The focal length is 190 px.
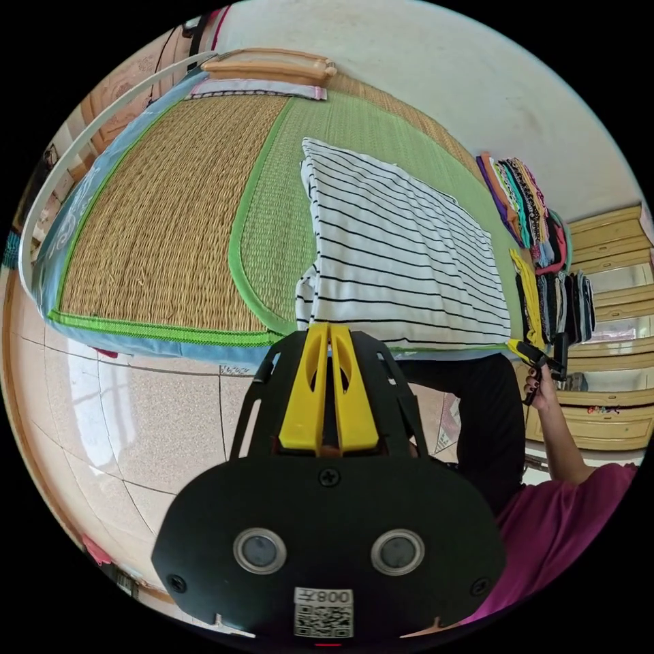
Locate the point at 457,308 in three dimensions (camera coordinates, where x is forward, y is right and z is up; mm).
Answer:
(429, 335, 62)

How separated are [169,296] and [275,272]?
0.182 meters

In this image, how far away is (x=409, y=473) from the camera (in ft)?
0.153

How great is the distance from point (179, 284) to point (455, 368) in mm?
952

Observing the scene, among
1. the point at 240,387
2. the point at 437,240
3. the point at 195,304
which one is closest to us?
the point at 195,304

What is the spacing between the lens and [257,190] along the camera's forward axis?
0.297 meters

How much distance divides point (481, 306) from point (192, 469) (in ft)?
5.622

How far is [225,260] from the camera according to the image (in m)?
0.275

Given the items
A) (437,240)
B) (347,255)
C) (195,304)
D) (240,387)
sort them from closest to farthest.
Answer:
1. (195,304)
2. (347,255)
3. (437,240)
4. (240,387)

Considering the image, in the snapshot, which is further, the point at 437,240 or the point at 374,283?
the point at 437,240

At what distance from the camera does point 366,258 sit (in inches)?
13.29

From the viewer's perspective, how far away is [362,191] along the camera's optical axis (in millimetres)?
357

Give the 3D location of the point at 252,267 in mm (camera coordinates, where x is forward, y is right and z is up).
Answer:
(285, -124, 106)

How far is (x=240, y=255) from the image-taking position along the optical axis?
0.280m

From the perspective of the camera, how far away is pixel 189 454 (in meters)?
0.854

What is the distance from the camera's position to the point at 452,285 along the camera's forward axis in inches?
17.02

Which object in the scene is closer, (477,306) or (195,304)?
(195,304)

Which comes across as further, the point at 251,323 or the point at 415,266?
the point at 415,266

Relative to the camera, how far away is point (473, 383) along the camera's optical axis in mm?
654

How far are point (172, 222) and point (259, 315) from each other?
250mm

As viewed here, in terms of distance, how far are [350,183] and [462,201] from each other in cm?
65.7

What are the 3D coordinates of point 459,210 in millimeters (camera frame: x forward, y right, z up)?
(537, 500, 465)

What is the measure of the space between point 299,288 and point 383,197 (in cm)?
32.4
